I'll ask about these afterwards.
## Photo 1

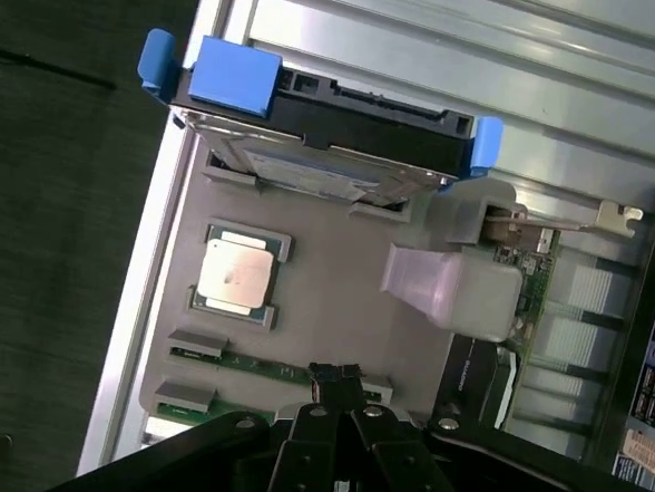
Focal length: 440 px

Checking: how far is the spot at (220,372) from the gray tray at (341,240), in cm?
Looks like 11.8 cm.

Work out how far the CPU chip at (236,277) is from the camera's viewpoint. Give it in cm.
The CPU chip at (236,277) sits about 27.5 cm away.

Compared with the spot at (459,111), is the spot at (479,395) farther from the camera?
No.

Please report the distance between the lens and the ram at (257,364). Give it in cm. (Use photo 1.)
That's 27.7 cm.

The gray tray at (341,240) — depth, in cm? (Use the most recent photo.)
Its depth is about 29.2 cm.

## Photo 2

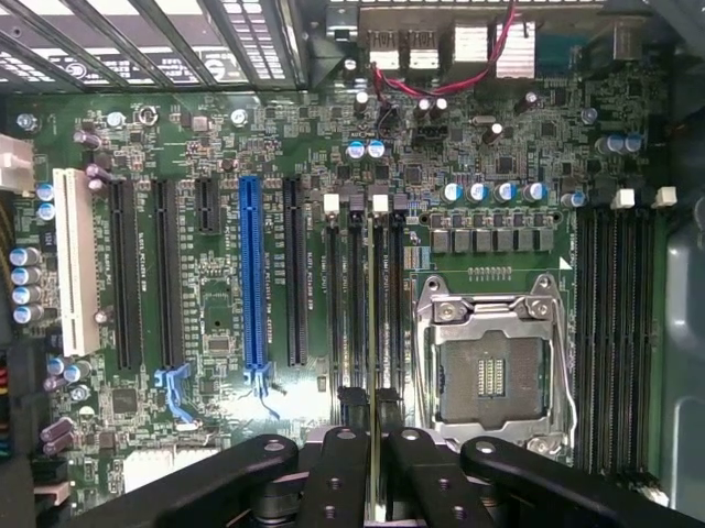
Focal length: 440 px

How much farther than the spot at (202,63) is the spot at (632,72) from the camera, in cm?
The spot at (632,72) is 3.5 cm farther back.

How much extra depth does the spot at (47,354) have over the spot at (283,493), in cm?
I'd say 11.7 cm.

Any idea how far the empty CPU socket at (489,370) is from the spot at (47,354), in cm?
Around 21.9 cm.

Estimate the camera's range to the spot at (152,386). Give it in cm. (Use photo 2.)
Approximately 21.6 cm.

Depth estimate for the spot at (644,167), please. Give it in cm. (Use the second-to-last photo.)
Somewhere near 31.8 cm.

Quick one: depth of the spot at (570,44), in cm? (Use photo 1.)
Roughly 31.5 cm from the viewpoint.

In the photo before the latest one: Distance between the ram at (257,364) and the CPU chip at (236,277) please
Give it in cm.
About 5.7 cm.

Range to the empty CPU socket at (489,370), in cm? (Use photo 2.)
Approximately 21.8 cm.

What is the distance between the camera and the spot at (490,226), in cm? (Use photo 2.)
21.5 cm from the camera.

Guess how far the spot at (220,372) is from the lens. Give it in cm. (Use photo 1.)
Looks like 28.8 cm.

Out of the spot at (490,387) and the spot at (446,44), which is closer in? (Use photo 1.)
It looks like the spot at (490,387) is nearer.

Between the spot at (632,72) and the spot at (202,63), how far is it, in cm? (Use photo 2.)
About 20.6 cm, straight-line.

